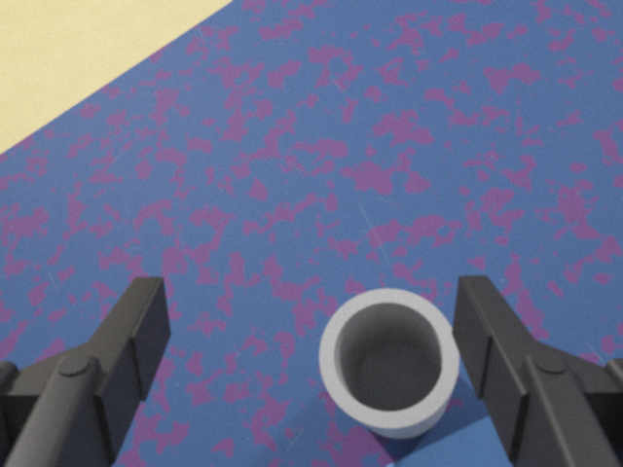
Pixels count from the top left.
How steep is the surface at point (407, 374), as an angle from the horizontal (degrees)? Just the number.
0
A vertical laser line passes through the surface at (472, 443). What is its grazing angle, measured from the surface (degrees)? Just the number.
90
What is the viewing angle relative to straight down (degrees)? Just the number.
26
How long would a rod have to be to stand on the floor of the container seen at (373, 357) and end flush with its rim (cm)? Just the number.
5.3
